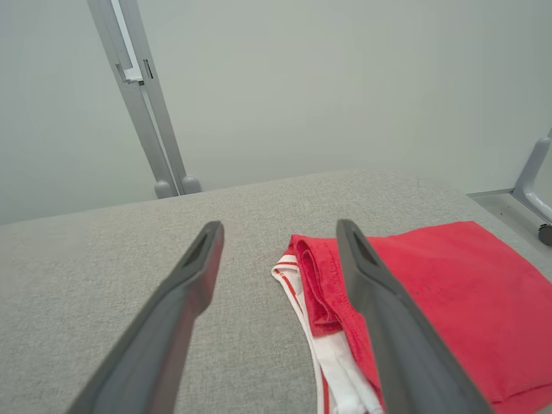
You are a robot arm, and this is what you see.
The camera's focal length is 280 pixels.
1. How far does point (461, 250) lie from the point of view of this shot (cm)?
25.7 centimetres
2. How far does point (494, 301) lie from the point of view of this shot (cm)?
21.5 centimetres
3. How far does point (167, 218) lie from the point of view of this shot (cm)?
35.5 centimetres
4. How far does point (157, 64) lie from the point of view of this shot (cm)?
54.4 centimetres
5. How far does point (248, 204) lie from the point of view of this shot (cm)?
36.8 centimetres
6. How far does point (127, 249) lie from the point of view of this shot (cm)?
30.8 centimetres
